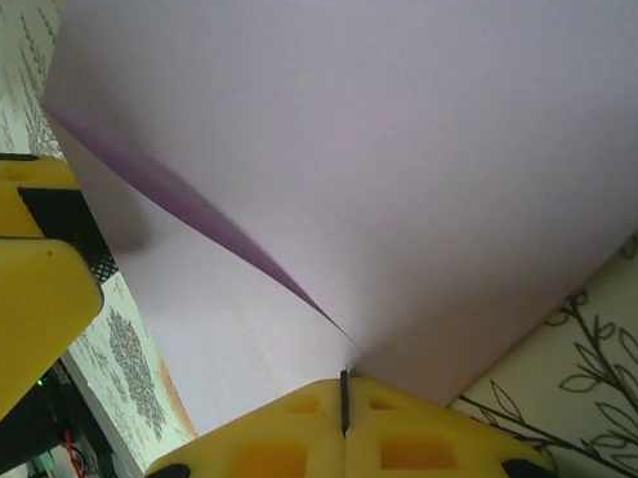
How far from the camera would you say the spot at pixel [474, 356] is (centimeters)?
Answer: 6.9 centimeters
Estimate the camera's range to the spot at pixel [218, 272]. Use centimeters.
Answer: 10.7 centimeters
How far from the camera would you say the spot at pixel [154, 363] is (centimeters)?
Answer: 20.1 centimeters
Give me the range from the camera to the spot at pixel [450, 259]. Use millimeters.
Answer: 66 millimeters
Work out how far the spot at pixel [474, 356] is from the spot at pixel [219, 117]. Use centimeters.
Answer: 5.9 centimeters
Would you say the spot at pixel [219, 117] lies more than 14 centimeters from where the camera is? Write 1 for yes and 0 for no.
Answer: 0
